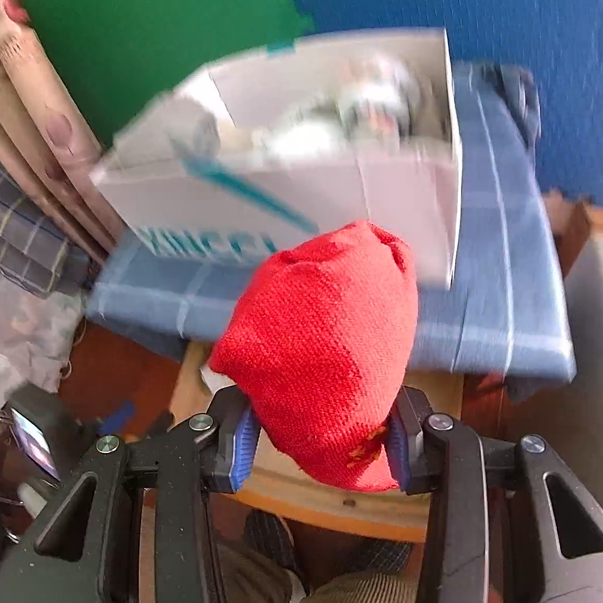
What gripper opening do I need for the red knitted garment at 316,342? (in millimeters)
56 mm.

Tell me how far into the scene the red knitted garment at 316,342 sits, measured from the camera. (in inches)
3.2 in.

